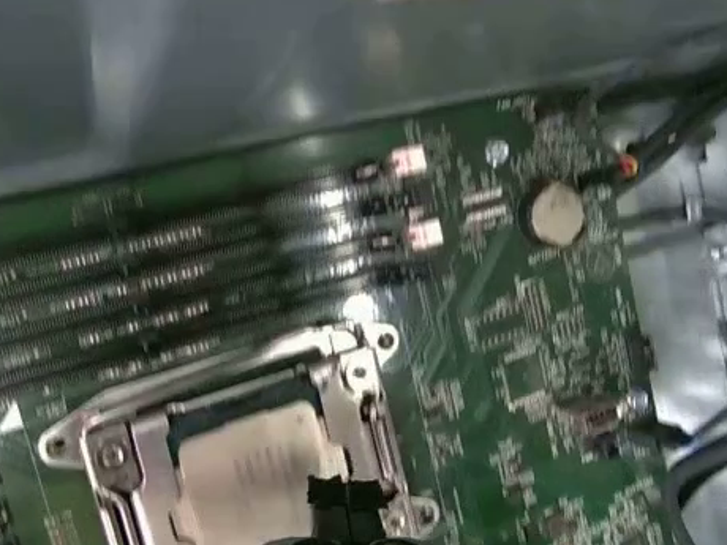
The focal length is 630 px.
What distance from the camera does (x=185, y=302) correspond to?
6.54 inches

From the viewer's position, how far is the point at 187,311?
0.546ft

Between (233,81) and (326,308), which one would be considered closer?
(233,81)

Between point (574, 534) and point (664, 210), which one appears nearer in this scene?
point (574, 534)

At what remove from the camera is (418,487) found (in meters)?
0.20

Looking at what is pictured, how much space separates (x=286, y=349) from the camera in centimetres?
17.7

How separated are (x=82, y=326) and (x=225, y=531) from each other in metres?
0.07

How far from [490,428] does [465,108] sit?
0.340 feet

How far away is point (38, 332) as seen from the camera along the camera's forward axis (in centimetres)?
15.2

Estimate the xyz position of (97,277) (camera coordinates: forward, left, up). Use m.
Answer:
(0.157, 0.069, -0.001)

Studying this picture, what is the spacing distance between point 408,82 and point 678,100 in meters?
0.16

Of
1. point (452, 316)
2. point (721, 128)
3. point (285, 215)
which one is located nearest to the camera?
point (285, 215)

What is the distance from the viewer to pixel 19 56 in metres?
0.07

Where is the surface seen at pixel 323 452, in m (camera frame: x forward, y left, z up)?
(0.176, 0.012, -0.051)

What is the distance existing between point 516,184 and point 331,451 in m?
0.10

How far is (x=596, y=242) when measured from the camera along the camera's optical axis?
223 millimetres

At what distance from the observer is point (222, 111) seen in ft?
0.41

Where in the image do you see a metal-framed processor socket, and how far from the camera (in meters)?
(226,447), 0.164 meters
